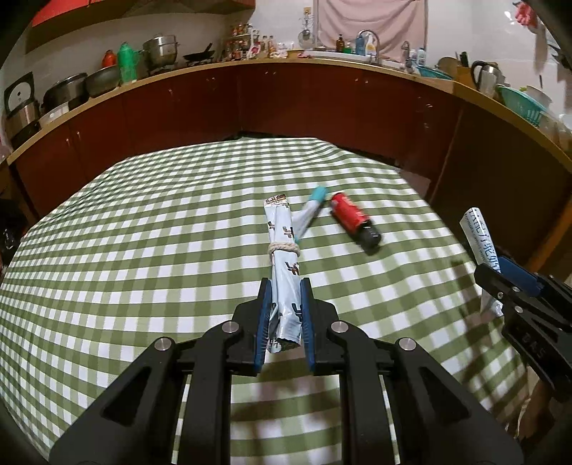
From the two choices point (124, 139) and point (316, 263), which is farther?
point (124, 139)

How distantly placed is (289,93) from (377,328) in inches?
70.70

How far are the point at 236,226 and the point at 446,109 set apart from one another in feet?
2.144

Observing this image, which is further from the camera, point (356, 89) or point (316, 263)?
point (356, 89)

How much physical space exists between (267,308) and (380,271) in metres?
0.137

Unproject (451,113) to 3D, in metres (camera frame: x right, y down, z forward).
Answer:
(0.432, -0.311, 0.397)

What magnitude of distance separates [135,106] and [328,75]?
130.2 cm

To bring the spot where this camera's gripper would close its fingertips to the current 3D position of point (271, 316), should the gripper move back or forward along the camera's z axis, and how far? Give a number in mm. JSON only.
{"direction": "back", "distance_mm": 33}

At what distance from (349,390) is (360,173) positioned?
0.308 m

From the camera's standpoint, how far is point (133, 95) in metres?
0.833

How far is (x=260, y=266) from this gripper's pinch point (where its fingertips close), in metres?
0.072

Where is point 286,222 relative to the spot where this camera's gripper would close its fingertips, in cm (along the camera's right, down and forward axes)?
(0.0, -4.1, 1.9)

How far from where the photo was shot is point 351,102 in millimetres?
1378

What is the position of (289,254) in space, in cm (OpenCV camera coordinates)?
(0.2, 1.3, 12.9)

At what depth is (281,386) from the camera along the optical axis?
124 mm

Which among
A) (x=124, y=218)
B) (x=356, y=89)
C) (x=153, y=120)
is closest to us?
(x=124, y=218)

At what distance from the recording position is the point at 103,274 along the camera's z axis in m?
0.184

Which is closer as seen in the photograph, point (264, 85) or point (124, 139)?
point (124, 139)

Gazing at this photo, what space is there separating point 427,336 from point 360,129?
168.0 centimetres

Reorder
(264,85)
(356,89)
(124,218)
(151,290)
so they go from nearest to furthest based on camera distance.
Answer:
(151,290)
(124,218)
(356,89)
(264,85)

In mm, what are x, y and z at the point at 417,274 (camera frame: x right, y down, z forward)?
(123, 40, 179)

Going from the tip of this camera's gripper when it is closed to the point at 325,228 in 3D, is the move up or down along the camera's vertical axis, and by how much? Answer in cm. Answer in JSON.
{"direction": "up", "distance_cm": 3.9}

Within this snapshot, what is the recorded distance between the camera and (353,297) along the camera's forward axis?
174mm

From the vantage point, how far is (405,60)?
127.9cm

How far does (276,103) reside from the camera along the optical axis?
1611 millimetres

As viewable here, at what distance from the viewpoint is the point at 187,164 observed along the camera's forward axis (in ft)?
1.258

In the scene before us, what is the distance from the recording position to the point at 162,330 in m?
0.150
